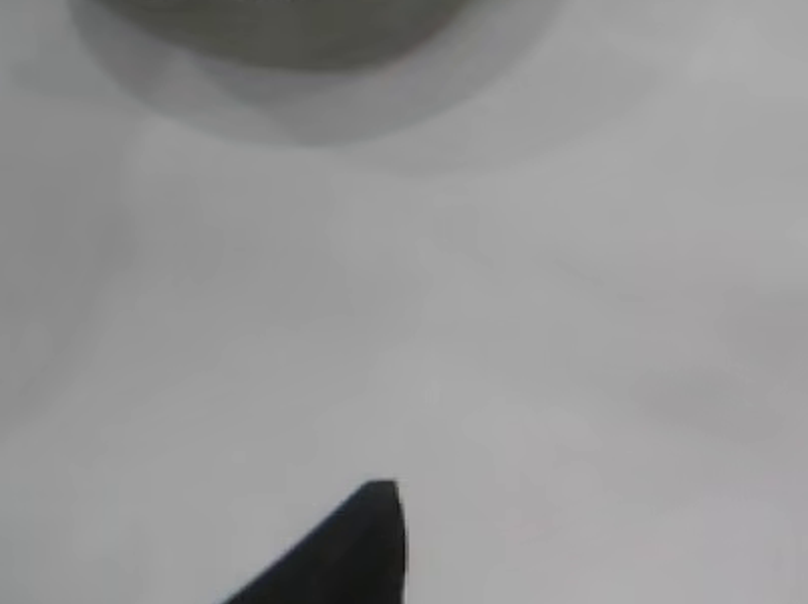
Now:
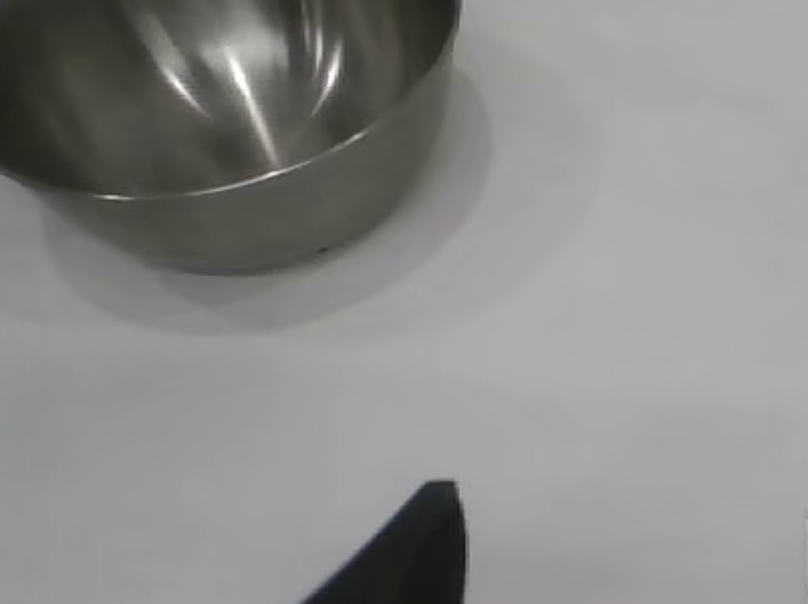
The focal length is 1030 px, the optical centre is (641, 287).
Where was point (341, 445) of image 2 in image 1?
[408, 297]
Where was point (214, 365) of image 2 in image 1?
[266, 182]
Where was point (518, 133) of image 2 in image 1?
out of view
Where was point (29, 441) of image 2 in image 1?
[64, 256]
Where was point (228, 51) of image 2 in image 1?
out of view
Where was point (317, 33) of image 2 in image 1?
out of view
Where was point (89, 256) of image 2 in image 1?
[119, 27]
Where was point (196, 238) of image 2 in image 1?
[241, 39]
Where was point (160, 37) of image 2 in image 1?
out of view
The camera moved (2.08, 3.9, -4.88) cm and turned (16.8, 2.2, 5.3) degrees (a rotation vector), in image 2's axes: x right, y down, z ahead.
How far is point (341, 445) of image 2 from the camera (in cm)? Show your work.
Match in image 1: (408, 297)
Lens distortion: small
Without the rotation = (408, 297) rotated by (-16.8, -2.2, -5.3) degrees = (369, 636)
Shift in y = 636 - 445 = 191 px
Pixels from centre = 636 - 287 = 349 px
Depth = (focal length * move down - pixels from centre * move ahead) / shift = (1030 * 3.9 - 349 * (-4.88)) / 191 = (4017 - (-1703.12)) / 191 = 5720.12 / 191 = 29.9 cm
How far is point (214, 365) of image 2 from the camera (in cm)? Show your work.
Match in image 1: (266, 182)
Lens distortion: small
Without the rotation = (266, 182) rotated by (-16.8, -2.2, -5.3) degrees = (219, 526)
Shift in y = 526 - 365 = 161 px
Pixels from centre = 526 - 287 = 239 px
Depth = (focal length * move down - pixels from centre * move ahead) / shift = (1030 * 3.9 - 239 * (-4.88)) / 161 = (4017 - (-1166.32)) / 161 = 5183.32 / 161 = 32.2 cm
